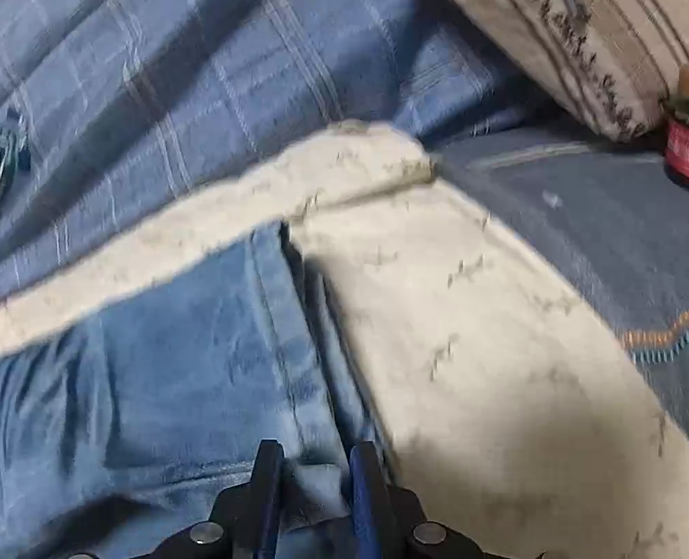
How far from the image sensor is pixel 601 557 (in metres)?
0.10

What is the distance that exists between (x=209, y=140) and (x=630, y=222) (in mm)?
352

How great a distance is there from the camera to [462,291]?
0.21 meters

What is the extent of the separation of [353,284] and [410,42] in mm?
286

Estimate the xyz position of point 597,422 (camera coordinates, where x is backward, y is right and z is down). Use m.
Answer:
(-0.137, 0.099, 0.051)

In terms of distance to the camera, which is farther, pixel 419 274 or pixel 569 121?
pixel 569 121

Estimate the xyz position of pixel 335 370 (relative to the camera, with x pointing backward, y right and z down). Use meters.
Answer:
(-0.165, -0.003, 0.036)

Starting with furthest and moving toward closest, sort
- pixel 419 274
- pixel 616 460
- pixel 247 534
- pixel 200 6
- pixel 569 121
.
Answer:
pixel 569 121
pixel 200 6
pixel 419 274
pixel 616 460
pixel 247 534

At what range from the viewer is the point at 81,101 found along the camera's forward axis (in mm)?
362

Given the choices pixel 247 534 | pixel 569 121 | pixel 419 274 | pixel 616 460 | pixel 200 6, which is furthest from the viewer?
pixel 569 121

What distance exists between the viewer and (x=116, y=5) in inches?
13.50

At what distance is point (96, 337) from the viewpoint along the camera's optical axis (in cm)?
16.5

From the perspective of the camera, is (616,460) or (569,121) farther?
(569,121)

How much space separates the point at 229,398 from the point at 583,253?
189 millimetres

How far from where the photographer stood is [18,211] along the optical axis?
367 millimetres

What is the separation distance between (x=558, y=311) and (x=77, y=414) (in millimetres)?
222

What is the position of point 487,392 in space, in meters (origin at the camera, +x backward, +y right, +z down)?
(-0.161, 0.059, 0.044)

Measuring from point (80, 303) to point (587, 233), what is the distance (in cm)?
39.3

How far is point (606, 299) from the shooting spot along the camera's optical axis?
17.7 centimetres

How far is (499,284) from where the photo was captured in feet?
0.67

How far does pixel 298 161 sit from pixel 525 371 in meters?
0.24

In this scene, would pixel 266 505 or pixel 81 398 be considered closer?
pixel 266 505

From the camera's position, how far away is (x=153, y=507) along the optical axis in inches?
5.60
